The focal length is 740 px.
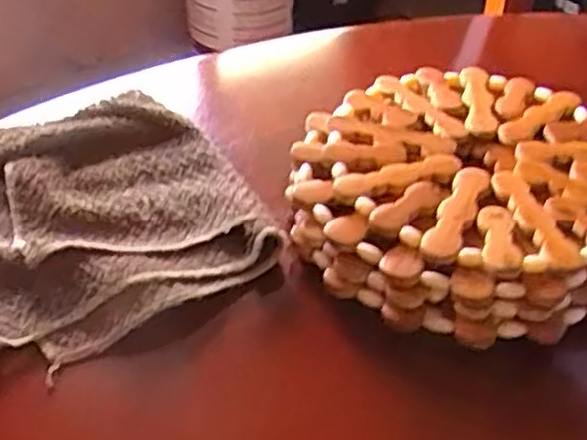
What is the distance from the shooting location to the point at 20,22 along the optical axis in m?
1.85

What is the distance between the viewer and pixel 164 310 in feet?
1.05

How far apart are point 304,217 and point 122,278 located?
90 mm

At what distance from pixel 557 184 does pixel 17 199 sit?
26.3cm

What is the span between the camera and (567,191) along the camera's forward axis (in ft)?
1.16

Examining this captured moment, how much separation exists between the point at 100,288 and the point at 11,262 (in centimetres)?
4.4

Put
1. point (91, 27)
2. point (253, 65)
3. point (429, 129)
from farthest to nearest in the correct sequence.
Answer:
point (91, 27)
point (253, 65)
point (429, 129)

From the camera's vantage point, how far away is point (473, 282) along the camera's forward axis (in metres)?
0.32

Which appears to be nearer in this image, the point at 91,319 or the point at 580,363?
the point at 91,319

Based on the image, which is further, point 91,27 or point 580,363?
point 91,27

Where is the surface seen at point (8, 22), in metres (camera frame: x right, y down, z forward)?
(-0.715, -0.496, 1.863)

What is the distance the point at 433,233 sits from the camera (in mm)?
331

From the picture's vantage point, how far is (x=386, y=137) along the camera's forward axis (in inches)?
15.27

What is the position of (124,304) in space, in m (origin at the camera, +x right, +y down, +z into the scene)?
(-0.072, 0.036, 0.316)

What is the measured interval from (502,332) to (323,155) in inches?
4.82

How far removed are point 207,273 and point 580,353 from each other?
205 mm

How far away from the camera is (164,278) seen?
1.078 feet

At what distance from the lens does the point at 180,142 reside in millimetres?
408

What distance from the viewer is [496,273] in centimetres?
31.6

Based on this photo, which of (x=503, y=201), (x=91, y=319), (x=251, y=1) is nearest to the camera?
(x=91, y=319)

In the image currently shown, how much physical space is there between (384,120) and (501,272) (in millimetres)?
115

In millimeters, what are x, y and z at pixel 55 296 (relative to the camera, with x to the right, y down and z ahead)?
(-104, 34, 324)

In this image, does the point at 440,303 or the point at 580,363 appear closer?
the point at 440,303
